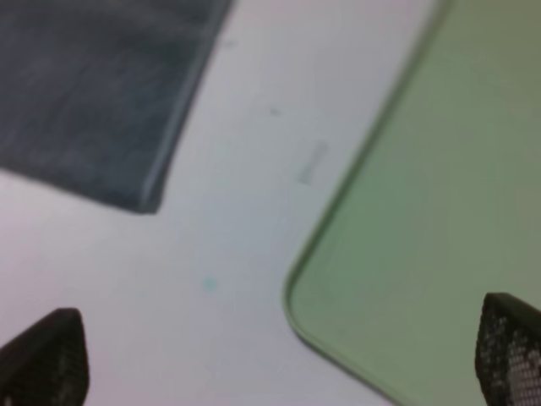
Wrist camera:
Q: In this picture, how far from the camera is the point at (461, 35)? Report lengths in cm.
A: 43.4 centimetres.
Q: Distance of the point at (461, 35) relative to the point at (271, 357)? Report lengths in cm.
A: 30.2 centimetres.
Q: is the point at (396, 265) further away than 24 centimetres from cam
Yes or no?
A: Yes.
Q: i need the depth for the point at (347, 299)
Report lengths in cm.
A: 37.2 centimetres.
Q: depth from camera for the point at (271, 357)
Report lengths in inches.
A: 14.1 inches.
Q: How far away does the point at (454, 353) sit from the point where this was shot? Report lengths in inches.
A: 14.6 inches.
